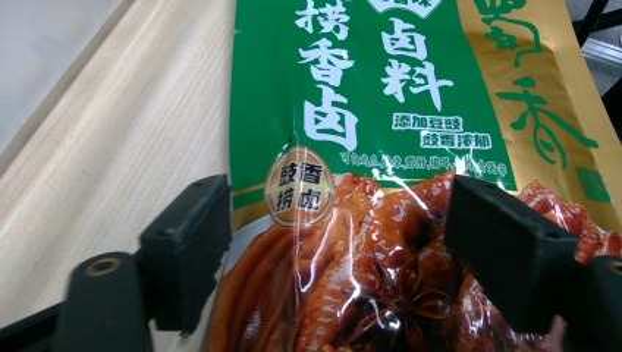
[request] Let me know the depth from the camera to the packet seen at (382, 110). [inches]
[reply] 4.6 in
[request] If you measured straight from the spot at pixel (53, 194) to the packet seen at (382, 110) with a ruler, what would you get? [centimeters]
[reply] 11.6 cm
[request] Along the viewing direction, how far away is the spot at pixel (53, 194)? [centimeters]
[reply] 10.5 cm
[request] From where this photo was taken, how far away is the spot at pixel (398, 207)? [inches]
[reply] 3.6 in
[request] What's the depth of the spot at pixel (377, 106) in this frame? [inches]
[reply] 4.6 in
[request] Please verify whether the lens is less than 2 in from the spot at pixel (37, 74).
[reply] no
